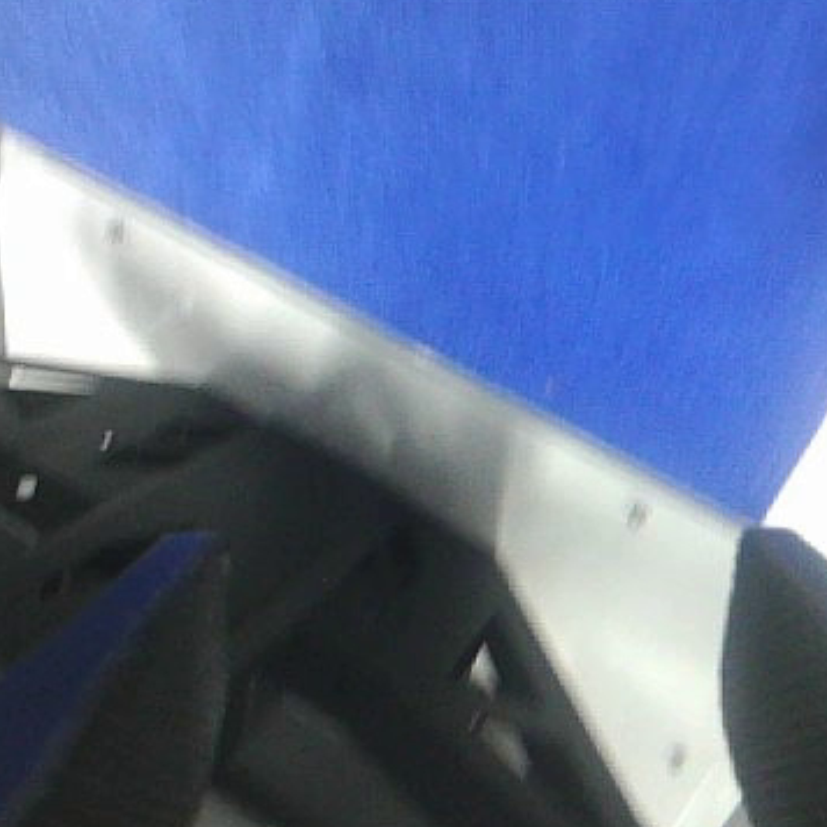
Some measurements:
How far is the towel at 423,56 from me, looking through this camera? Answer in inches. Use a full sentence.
Relative to the camera, the towel at 423,56 sits at a depth of 8.2 in.
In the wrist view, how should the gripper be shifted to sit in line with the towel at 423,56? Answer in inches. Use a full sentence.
The in-plane displacement between the gripper axis and the towel at 423,56 amounts to 0.3 in left and 1.6 in up.
